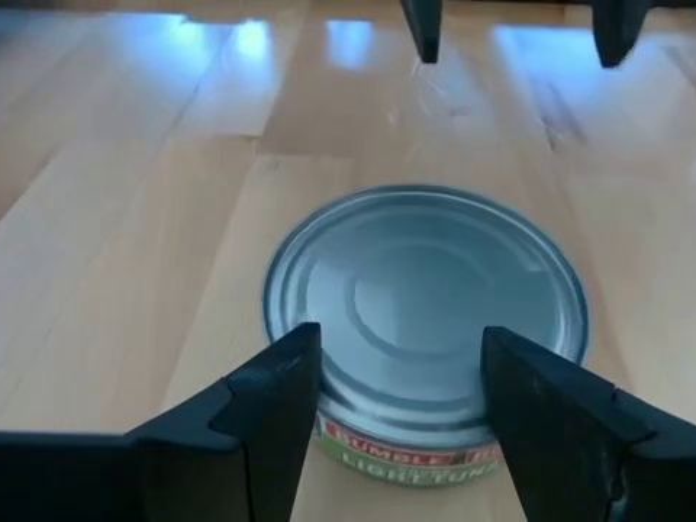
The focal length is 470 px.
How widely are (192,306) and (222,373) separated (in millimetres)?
29

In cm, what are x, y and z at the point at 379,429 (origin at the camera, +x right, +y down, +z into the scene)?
(0.7, 3.7, 10.1)

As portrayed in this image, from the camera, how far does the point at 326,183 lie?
203 mm

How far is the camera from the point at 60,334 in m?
0.154

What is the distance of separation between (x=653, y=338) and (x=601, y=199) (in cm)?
6.9

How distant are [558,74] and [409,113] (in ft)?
0.321

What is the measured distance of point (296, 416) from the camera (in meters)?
0.077

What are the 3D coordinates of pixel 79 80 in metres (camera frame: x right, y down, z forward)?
(-0.150, -0.101, 0.265)

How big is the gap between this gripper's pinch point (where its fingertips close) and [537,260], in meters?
0.047

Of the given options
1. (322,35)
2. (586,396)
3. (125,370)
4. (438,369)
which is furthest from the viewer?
(322,35)

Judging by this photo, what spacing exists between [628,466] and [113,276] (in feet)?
0.544

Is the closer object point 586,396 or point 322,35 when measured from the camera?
point 586,396

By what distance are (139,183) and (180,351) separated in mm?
91

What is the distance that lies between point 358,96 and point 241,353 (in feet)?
0.524

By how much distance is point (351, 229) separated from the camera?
13.4 cm

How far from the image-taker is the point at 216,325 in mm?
155

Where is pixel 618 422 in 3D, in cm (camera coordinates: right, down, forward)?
(3.7, 2.2, 6.2)

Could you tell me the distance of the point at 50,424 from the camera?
0.134 metres

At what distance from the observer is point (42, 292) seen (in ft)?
0.544

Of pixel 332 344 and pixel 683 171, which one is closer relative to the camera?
pixel 332 344

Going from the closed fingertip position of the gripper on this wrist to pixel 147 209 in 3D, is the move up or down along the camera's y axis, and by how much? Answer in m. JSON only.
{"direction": "up", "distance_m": 0.041}

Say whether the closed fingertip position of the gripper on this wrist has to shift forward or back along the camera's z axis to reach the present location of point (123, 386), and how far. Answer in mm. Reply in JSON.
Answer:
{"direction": "forward", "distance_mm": 32}

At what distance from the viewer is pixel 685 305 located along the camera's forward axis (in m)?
0.157

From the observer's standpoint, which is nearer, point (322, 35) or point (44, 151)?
point (44, 151)

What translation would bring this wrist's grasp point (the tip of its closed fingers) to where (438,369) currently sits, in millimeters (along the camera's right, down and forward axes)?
(9, 5, 1)

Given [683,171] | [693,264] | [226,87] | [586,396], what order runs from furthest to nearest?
[226,87] > [683,171] > [693,264] > [586,396]

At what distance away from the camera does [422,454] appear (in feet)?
0.327
